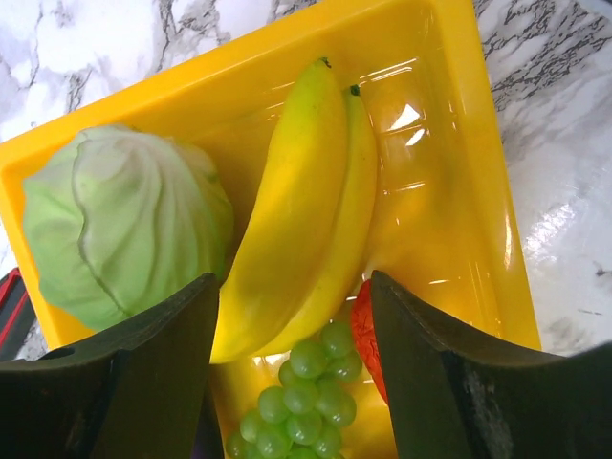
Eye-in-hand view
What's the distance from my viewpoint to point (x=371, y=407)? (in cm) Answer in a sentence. Along the camera's viewing axis, point (x=371, y=407) is 22.4 centimeters out.
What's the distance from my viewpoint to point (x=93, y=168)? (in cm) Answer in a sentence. Along the camera's viewing axis, point (x=93, y=168) is 14.4 centimeters out.
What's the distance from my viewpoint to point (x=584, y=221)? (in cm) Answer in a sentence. Along the camera's viewing axis, point (x=584, y=221) is 17.8 centimeters out.
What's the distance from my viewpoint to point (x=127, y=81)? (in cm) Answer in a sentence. Along the camera's viewing axis, point (x=127, y=81) is 23.7 centimeters out.
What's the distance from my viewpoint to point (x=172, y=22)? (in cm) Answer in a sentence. Along the camera's viewing axis, point (x=172, y=22) is 22.0 centimeters out.
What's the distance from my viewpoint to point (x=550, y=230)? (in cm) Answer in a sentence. Along the camera's viewing axis, point (x=550, y=230) is 18.3 centimeters out.
